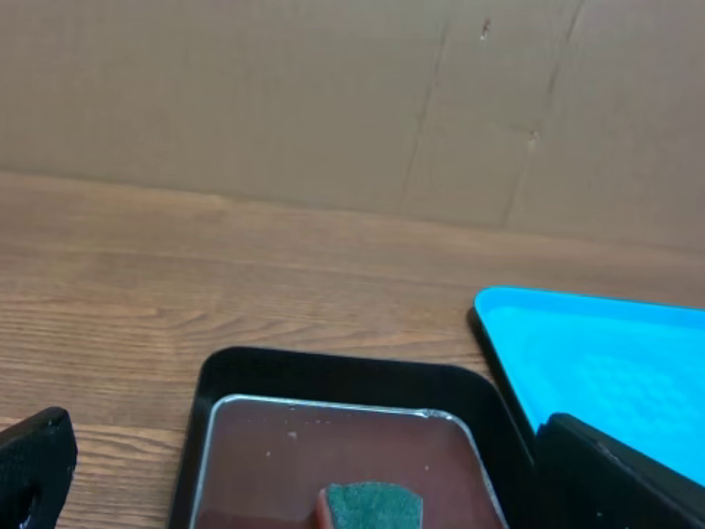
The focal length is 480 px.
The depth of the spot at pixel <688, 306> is 22 inches.
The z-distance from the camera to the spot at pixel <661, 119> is 25 inches.
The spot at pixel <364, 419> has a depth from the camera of 12 inches.
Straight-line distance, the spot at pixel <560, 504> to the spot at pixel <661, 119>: 26 inches.
